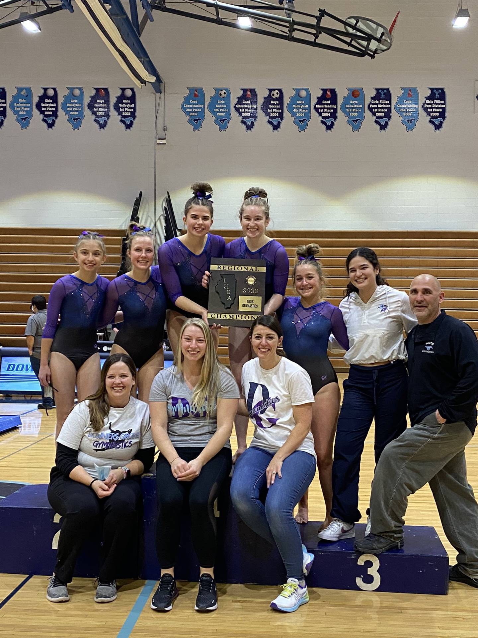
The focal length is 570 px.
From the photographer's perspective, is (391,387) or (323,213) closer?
(391,387)

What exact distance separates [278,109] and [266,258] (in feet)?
29.0

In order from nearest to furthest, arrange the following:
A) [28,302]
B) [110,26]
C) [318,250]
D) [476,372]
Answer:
[476,372]
[318,250]
[110,26]
[28,302]

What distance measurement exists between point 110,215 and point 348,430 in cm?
952

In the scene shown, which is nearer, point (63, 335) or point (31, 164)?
point (63, 335)

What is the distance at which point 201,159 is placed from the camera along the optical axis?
11.4 metres

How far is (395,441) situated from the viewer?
270 cm

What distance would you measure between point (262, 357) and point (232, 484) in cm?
62

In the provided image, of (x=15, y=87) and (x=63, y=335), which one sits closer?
(x=63, y=335)

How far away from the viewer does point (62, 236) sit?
11.3 m

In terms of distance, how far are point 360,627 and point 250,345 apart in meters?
1.54

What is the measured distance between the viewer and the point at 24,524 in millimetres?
2844

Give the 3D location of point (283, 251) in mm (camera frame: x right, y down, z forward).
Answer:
(252, -387, 3234)

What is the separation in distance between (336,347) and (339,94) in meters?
9.33

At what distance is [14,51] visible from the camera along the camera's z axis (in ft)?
37.7

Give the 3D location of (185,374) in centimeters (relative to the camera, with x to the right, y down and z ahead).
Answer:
(-27, 28, 287)

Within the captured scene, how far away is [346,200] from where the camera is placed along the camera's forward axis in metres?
11.1

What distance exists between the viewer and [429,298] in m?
2.70

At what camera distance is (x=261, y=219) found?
10.3 feet

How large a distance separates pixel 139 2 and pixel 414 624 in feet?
38.5

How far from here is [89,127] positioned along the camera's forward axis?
1145 cm

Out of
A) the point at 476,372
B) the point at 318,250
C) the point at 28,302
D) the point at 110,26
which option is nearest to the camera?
the point at 476,372

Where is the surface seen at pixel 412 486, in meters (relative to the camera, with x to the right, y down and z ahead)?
(0.82, 0.80, 2.69)
